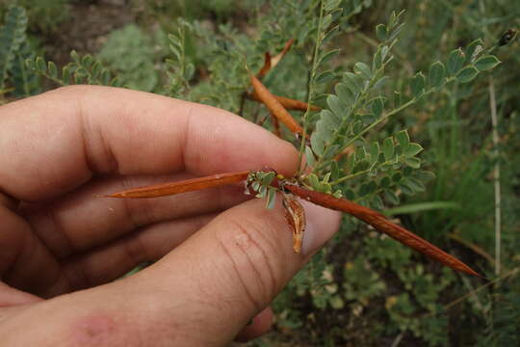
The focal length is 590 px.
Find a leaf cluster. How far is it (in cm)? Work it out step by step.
Pixel: (75, 71)
Endpoints: (26, 65), (118, 80)
Apparent size = sqrt((118 - 26)^2 + (80 - 65)^2) = 93 px
Actual size: about 3.0 cm
Depth = focal length * actual size / apparent size = 590 * 3.0 / 93 = 19.0 cm
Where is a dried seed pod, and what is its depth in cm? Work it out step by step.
Pixel: (382, 226)
Endpoints: (286, 184), (481, 277)
Apparent size = sqrt((481 - 286)^2 + (277 - 184)^2) = 216 px
Actual size: about 4.8 cm
Depth = focal length * actual size / apparent size = 590 * 4.8 / 216 = 13.1 cm
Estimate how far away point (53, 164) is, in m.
0.17
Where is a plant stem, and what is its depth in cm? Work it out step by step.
Pixel: (495, 175)
Endpoints: (491, 75), (499, 274)
Apparent size = sqrt((499 - 491)^2 + (274 - 75)^2) = 199 px
Actual size: about 8.1 cm
Depth = focal length * actual size / apparent size = 590 * 8.1 / 199 = 24.0 cm
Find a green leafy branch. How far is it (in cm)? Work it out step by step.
Pixel: (370, 114)
Endpoints: (318, 189), (476, 40)
Apparent size = sqrt((476 - 318)^2 + (189 - 40)^2) = 217 px
Actual size: about 5.0 cm
Depth = focal length * actual size / apparent size = 590 * 5.0 / 217 = 13.6 cm
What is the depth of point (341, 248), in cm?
26.8
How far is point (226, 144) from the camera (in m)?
0.17
